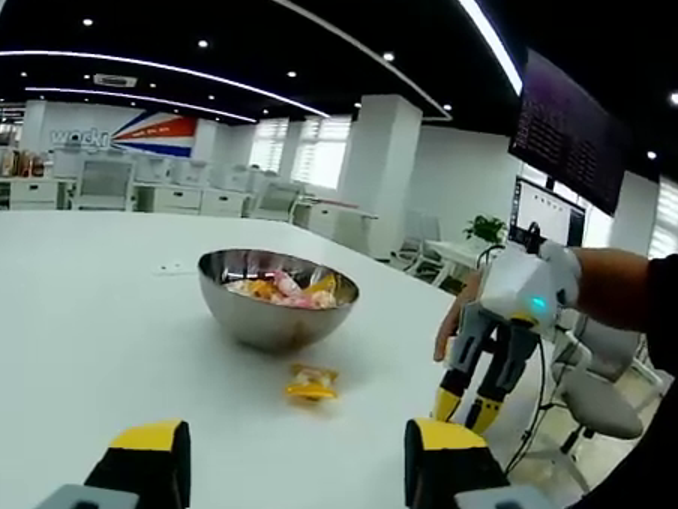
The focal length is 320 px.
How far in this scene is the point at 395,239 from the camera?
4863mm

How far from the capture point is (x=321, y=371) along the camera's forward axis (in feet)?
1.11

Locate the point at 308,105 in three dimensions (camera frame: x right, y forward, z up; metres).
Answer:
(-0.512, 5.528, 2.822)

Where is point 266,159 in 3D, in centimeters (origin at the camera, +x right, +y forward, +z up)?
(-143.0, 609.2, 192.7)

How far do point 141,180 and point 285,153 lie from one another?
4.26m

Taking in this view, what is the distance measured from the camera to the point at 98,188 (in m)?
1.73

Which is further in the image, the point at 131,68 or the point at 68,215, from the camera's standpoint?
the point at 131,68

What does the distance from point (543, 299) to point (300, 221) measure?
120.78 inches

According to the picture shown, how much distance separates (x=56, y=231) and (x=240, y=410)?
2.303 ft

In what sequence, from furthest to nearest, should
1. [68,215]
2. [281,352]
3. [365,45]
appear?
[365,45] > [68,215] > [281,352]

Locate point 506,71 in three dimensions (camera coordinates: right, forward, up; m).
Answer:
(1.679, 2.386, 1.773)

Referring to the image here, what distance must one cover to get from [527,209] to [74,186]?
2.60m

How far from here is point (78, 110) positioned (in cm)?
475.3

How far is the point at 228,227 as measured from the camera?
40.48 inches

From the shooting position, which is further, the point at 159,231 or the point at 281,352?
the point at 159,231

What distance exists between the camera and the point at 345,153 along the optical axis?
5.57 metres

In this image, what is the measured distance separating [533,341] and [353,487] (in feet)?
0.70

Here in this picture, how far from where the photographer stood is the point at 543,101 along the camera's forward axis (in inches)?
28.35

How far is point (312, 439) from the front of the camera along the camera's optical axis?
0.790ft

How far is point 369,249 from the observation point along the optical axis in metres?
4.52

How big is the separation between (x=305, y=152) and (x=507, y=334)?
6156 millimetres

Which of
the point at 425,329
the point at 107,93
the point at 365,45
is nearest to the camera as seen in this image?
the point at 425,329

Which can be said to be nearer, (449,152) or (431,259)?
(431,259)
